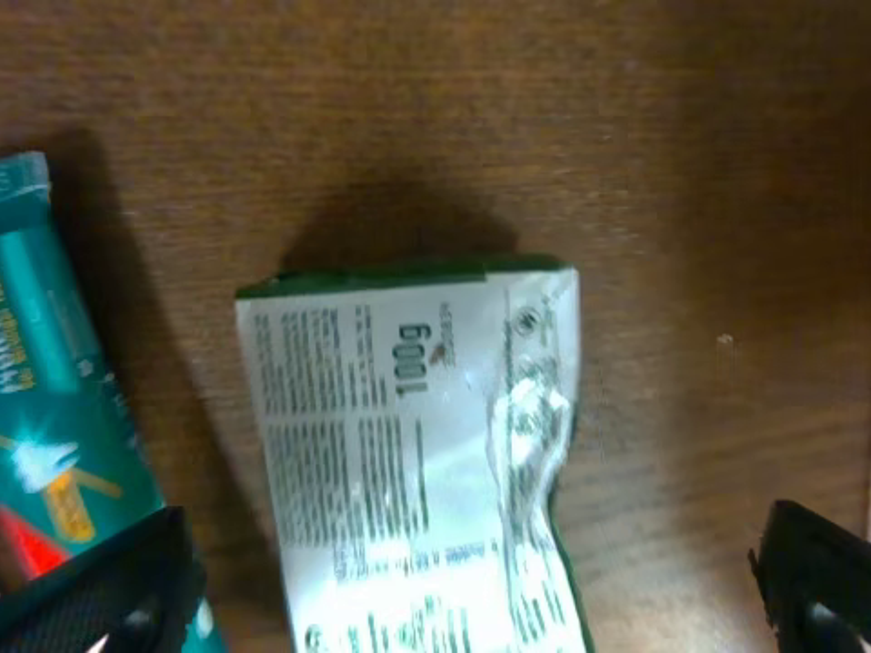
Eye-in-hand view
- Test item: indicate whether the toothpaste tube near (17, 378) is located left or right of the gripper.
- Left
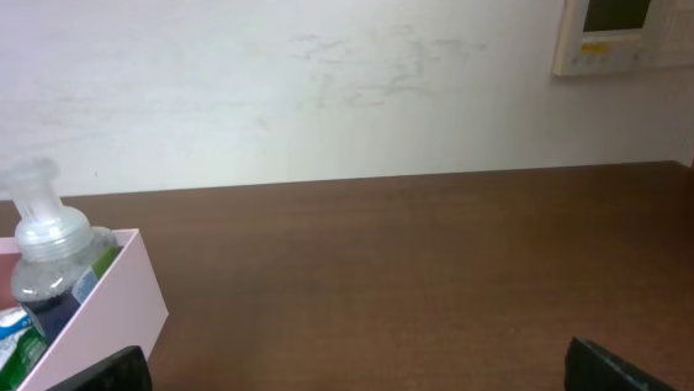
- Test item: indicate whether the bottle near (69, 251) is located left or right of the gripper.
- Left
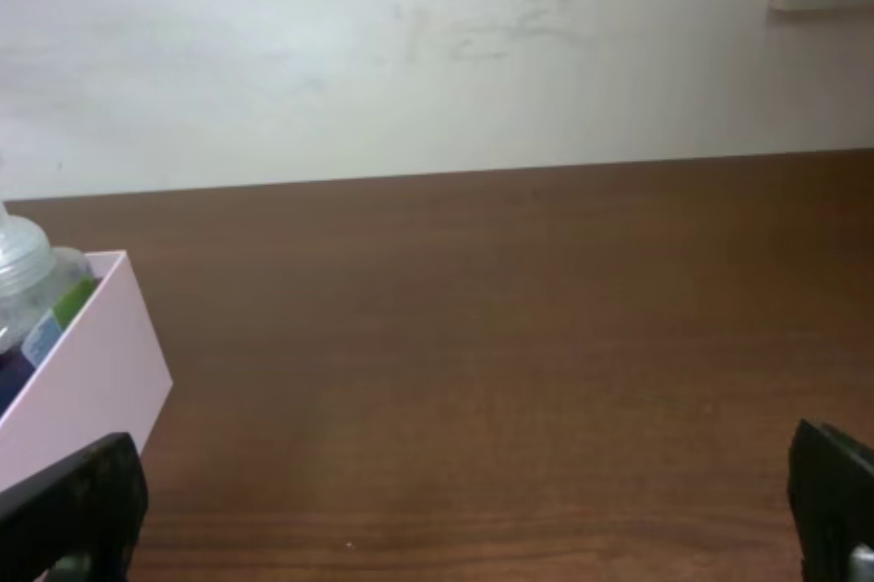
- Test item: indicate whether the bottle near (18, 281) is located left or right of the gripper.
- Left
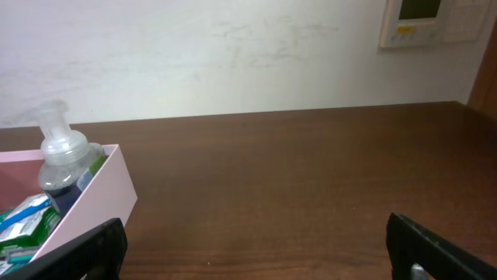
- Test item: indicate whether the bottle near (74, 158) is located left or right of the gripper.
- Left
